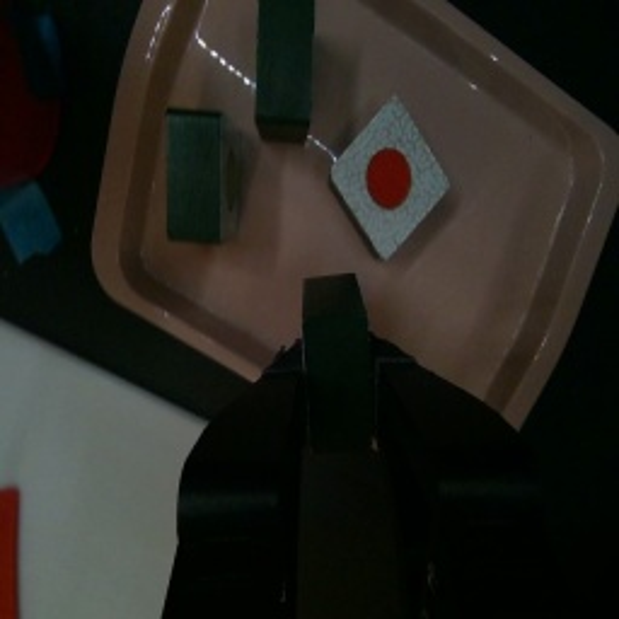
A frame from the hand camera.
d(the surface at x=255, y=339, the surface at x=170, y=119) - 85 mm.
measured distance the surface at x=535, y=88 to the surface at x=537, y=322 - 81 mm.
estimated depth of the surface at x=170, y=119 - 130 mm.
straight-line distance the surface at x=431, y=114 to the surface at x=542, y=417 - 132 mm.
the surface at x=61, y=100 depth value - 165 mm.
camera depth of the surface at x=542, y=417 - 199 mm.
